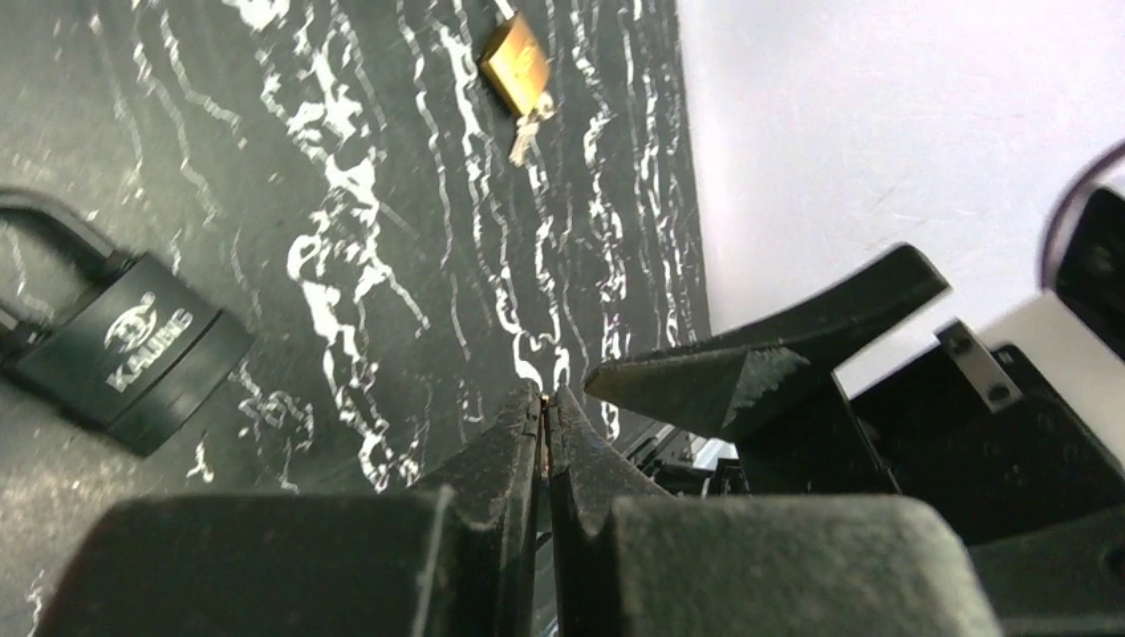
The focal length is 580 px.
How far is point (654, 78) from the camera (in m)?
0.599
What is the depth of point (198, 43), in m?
0.228
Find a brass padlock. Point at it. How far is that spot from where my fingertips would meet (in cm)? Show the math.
Where the fingertips would meet: pixel (543, 392), depth ≈ 14.9 cm
Brass padlock: pixel (514, 65), depth ≈ 37.7 cm
Forward = object depth - fingertip depth = 37.7 - 14.9 = 22.8 cm
Right of the fingertips ≈ -2.3 cm
Down from the fingertips ≈ -18.8 cm
Distance = √(forward² + right² + down²) = √(22.8² + (-2.3)² + (-18.8)²) = 29.6 cm
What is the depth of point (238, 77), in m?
0.241
